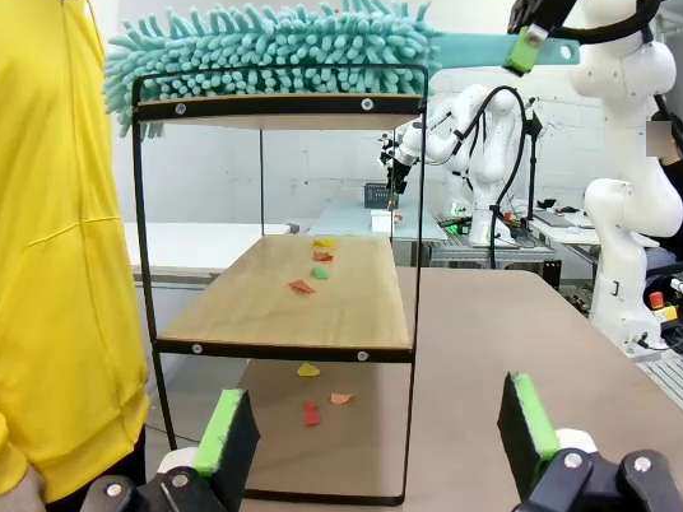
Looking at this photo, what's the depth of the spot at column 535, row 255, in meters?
That's 2.006 meters.
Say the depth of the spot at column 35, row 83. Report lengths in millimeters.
Approximately 351 millimeters.
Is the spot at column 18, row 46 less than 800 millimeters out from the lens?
Yes.
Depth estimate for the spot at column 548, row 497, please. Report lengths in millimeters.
Estimated at 81 millimeters.
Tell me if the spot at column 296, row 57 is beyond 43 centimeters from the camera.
No.
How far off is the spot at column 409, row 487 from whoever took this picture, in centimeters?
Approximately 39.2 centimeters.
